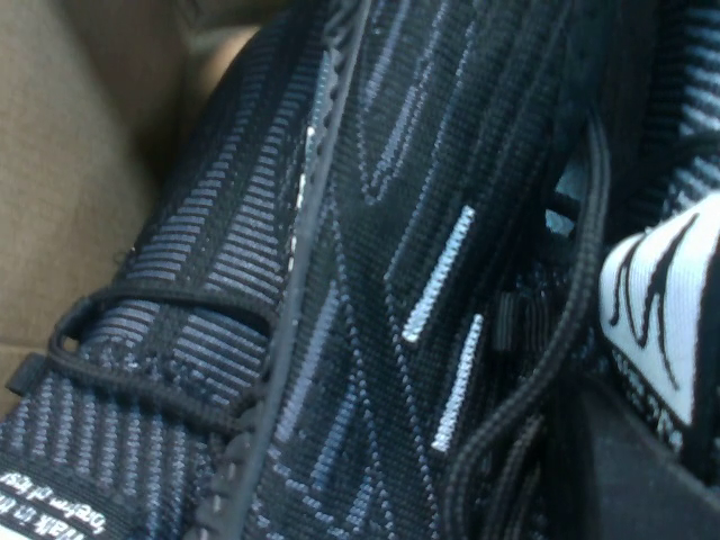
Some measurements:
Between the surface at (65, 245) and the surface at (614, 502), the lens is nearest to the surface at (614, 502).
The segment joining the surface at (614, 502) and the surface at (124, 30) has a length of 211 millimetres.
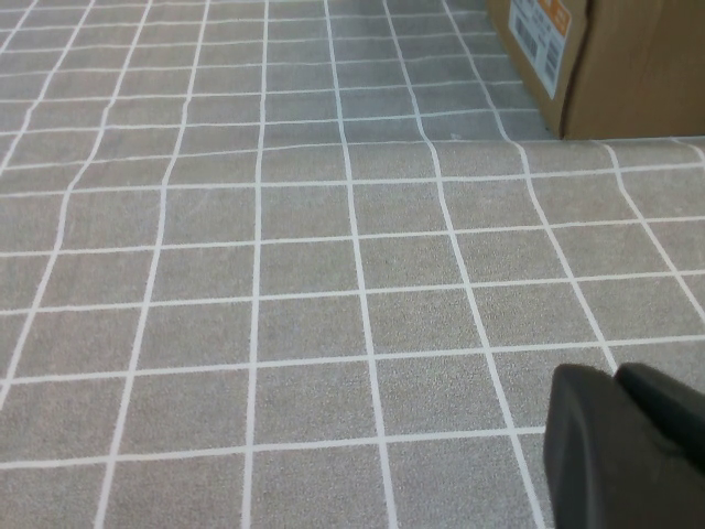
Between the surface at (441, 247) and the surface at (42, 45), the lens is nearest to the surface at (441, 247).
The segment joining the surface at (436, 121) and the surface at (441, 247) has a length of 120 millimetres.
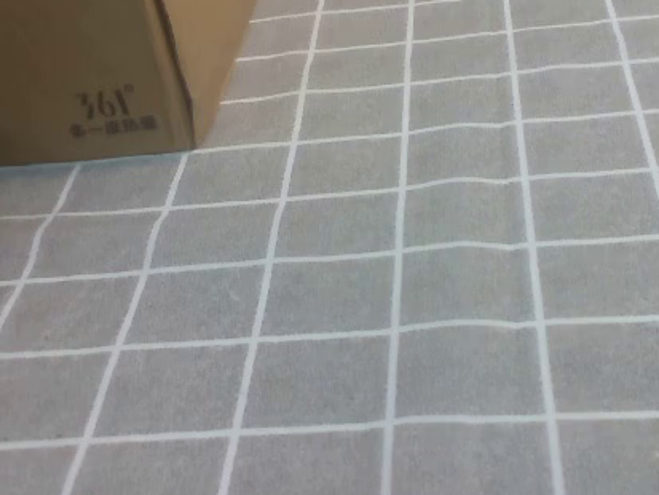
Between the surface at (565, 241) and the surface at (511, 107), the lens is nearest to the surface at (565, 241).
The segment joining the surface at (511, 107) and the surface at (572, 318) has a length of 127 millimetres.
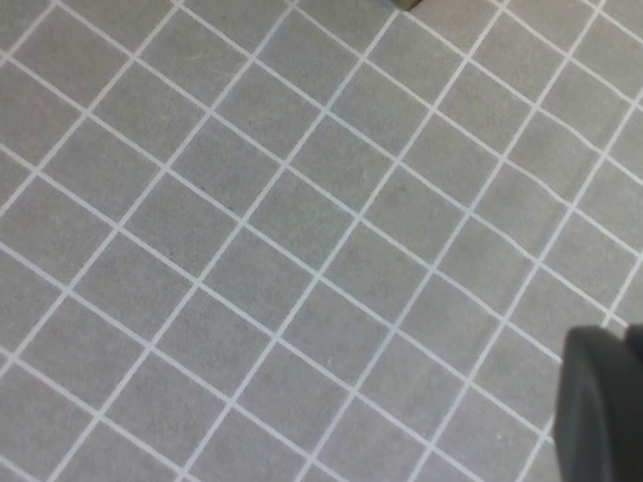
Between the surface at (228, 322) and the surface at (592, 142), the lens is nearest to the surface at (228, 322).
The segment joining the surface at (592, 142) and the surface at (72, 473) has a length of 327 millimetres.
